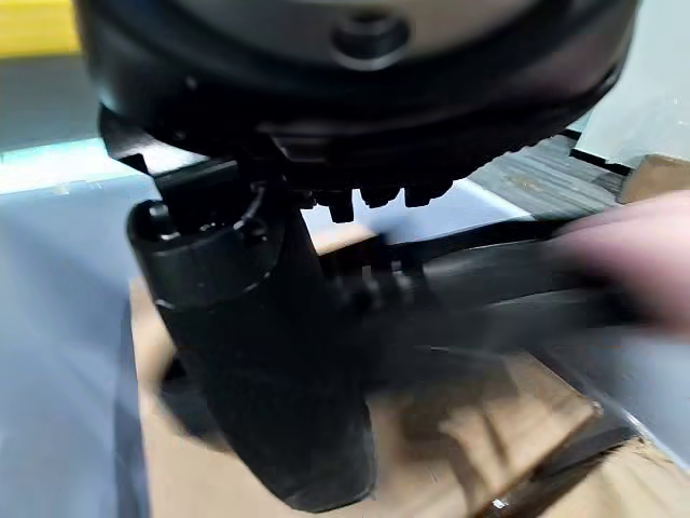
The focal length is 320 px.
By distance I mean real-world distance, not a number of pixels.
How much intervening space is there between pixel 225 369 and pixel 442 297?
61 mm

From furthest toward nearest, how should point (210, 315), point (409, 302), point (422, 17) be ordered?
point (409, 302) > point (210, 315) > point (422, 17)

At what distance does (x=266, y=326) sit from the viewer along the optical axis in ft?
0.212

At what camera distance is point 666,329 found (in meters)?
0.100

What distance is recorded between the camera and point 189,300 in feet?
0.197

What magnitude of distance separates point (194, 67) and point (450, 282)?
0.081 meters

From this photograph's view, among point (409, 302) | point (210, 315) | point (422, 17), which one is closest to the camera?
point (422, 17)

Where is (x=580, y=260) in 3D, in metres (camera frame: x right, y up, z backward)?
(0.074, 0.003, -0.102)

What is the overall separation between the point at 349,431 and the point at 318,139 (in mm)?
70

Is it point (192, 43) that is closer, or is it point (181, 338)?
point (192, 43)

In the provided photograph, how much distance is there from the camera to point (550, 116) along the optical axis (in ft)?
0.168

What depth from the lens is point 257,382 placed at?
69 mm

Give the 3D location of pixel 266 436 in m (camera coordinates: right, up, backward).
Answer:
(-0.019, -0.040, -0.077)

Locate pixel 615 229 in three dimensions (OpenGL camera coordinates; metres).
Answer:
(0.087, 0.013, -0.103)

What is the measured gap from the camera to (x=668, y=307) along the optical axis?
0.306 ft

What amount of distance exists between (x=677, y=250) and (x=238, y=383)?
12.8 cm

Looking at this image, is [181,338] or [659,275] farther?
[659,275]

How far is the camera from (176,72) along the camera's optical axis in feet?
0.145

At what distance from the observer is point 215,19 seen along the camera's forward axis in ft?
0.131

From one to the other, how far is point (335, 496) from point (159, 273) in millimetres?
81

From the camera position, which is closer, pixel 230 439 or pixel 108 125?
pixel 108 125

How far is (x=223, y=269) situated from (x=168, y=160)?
0.021 metres

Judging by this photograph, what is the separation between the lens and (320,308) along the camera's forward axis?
0.072 meters
